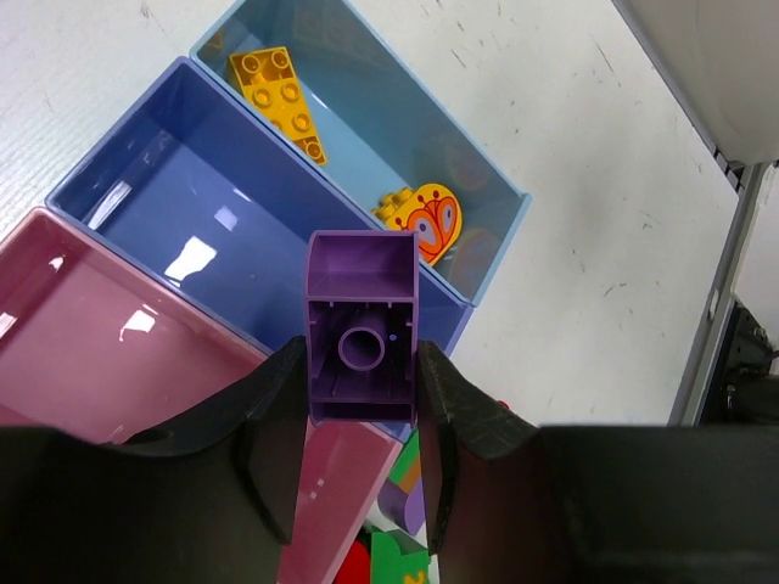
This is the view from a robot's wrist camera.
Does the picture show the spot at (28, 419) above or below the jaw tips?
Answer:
In the picture, the spot at (28, 419) is below the jaw tips.
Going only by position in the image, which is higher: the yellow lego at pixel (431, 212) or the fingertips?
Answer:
The yellow lego at pixel (431, 212) is higher in the image.
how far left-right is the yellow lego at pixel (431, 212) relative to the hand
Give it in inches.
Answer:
Probably 1.3 inches right.
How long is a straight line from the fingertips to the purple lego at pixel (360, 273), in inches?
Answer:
Approximately 0.9 inches.
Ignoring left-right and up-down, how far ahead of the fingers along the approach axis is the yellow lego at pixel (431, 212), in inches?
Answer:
Around 5.2 inches forward.
